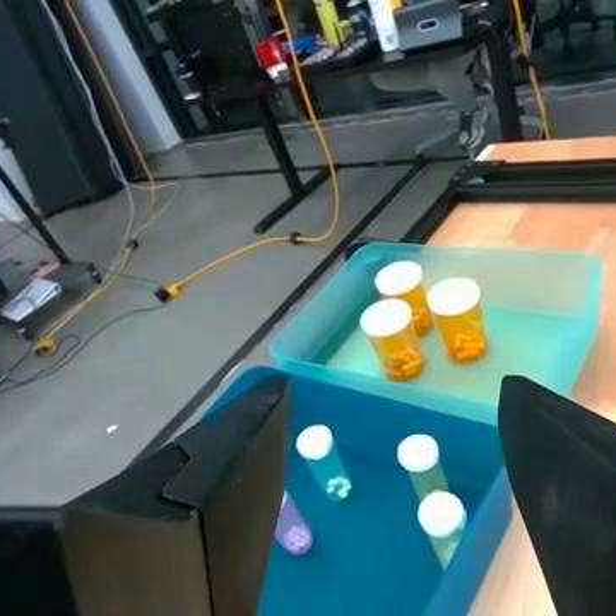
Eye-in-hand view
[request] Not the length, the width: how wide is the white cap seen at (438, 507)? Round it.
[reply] Probably around 3 cm.
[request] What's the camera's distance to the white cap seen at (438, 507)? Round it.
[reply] Its depth is about 33 cm.
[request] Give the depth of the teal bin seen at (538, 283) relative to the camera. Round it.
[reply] It's 51 cm away.
